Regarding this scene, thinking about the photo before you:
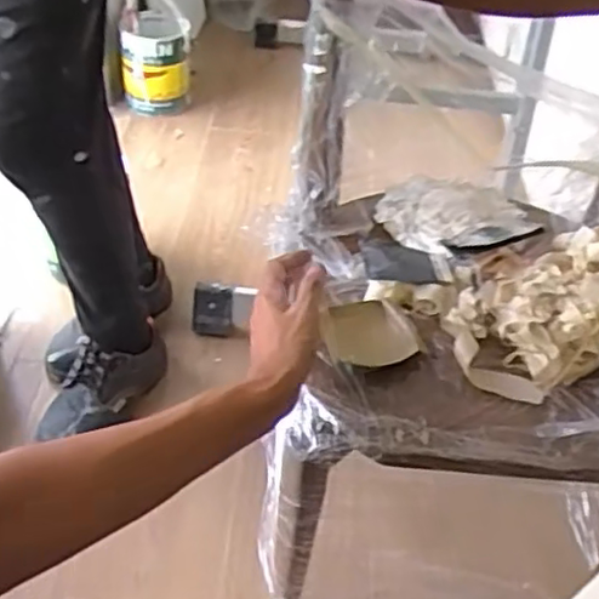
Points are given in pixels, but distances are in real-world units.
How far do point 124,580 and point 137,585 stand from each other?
19 millimetres

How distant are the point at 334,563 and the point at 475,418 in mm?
307

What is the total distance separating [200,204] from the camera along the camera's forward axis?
1605 mm

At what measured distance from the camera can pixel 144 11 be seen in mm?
1805

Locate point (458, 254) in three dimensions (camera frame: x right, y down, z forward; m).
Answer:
(0.182, -0.052, 0.884)

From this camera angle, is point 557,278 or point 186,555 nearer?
point 557,278

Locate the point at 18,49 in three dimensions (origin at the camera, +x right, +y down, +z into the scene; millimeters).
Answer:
(-304, -271, 830)

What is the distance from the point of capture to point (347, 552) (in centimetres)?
94.2

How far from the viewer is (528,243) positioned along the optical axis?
0.920 m

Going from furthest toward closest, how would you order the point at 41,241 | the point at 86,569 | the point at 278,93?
the point at 278,93 → the point at 41,241 → the point at 86,569

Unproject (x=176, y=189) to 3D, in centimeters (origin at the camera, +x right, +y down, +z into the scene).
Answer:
(-27.0, -24.1, 169.6)

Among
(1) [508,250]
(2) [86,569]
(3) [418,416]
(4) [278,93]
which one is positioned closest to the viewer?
(3) [418,416]

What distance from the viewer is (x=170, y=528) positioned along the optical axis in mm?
1086

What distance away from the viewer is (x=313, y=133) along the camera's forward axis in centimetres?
89.3

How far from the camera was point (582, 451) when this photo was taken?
72.1cm

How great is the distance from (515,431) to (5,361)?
918 millimetres

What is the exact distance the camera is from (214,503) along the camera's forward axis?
3.576 ft

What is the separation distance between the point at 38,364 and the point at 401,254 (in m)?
0.695

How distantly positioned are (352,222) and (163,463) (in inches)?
18.76

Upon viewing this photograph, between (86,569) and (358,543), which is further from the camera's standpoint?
(86,569)

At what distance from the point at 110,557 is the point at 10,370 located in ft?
1.357

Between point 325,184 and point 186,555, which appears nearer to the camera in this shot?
point 325,184

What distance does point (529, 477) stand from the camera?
72.6 cm
